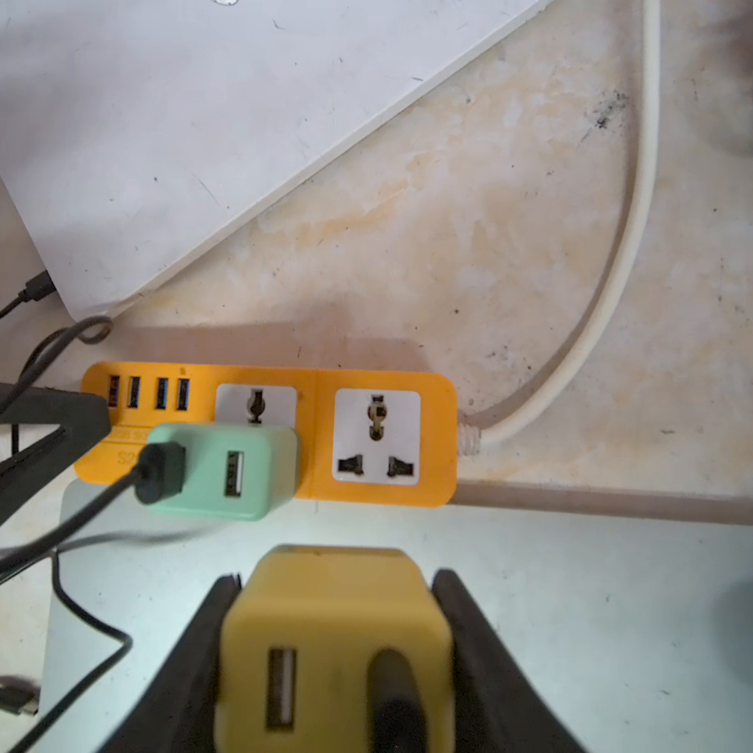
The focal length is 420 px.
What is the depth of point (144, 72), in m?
0.22
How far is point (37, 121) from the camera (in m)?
0.23
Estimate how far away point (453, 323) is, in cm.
20.1
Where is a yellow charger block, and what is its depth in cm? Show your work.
Position in the image: (329, 607)
Endpoints: (220, 649), (452, 649)
Size in the image = 452 − 220 = 232 px
Actual size ≈ 4.1 cm
Distance = focal length × actual size ÷ size in the image = 420 × 4.1 ÷ 232 = 7.4 cm
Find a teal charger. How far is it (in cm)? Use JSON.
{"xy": [241, 459], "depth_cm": 12.7}
